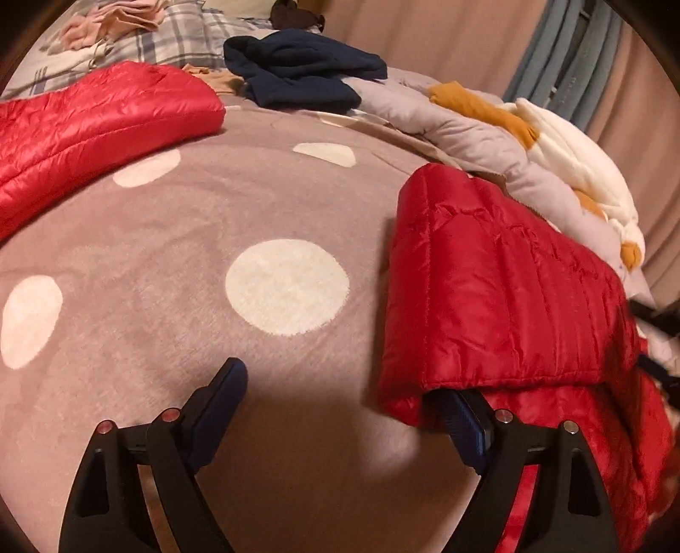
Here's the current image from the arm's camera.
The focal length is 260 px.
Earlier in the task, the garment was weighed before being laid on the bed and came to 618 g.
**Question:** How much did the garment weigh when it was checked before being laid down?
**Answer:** It weighed 618 g.

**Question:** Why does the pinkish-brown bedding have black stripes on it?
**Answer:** It has pale dots, not black stripes.

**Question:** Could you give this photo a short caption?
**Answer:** Robot grippers handle a red quilted garment on a bed scattered with clothes and bedding.

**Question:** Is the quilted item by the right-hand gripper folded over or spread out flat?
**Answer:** Folded over.

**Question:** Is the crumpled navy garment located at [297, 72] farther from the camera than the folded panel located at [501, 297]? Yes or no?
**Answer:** Yes

